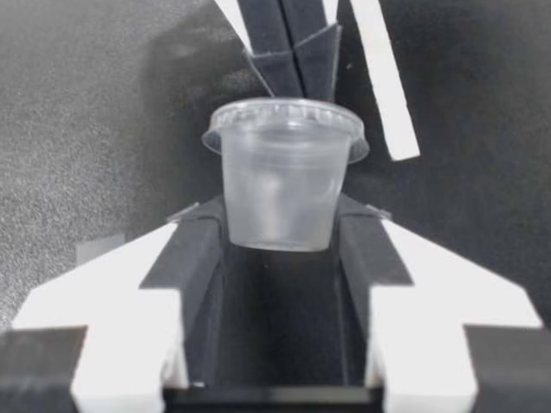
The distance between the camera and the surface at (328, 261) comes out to 161 mm.
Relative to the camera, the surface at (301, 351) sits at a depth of 153 mm.
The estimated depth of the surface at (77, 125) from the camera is 207 mm.
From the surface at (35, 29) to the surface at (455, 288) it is 221 mm.
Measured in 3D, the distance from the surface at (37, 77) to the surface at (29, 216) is 61 mm.
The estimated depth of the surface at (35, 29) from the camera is 233 mm.
